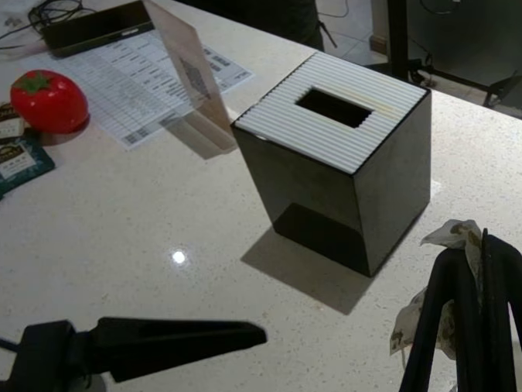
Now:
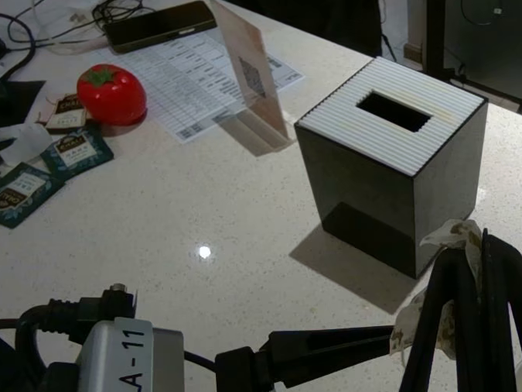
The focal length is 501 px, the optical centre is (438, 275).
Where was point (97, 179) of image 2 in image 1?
[37, 190]
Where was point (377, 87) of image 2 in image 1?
[316, 83]
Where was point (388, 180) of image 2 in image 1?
[329, 178]
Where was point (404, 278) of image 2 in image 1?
[359, 277]
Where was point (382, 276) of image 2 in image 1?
[336, 276]
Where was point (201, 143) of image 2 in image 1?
[147, 148]
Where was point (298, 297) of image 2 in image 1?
[250, 302]
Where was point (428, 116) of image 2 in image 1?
[368, 111]
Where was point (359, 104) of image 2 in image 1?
[299, 101]
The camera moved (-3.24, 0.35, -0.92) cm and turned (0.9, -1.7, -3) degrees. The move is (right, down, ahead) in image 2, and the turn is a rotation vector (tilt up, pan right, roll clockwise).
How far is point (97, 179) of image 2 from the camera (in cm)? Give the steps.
In image 1: (37, 190)
Lens distortion: too large to triangulate
Depth: about 63.9 cm
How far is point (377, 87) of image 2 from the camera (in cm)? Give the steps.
In image 1: (316, 83)
Lens distortion: small
Without the rotation = (316, 83) rotated by (-0.9, 1.7, 3) degrees = (342, 88)
Shift in x = 342 - 377 = -35 px
Pixels from centre = 342 - 438 = -96 px
Depth = (focal length * move right - pixels from centre * move ahead) / shift = (501 * (-3.24) - (-96) * (-0.92)) / (-35) = (-1623.24 - 88.32) / (-35) = -1711.56 / (-35) = 48.9 cm
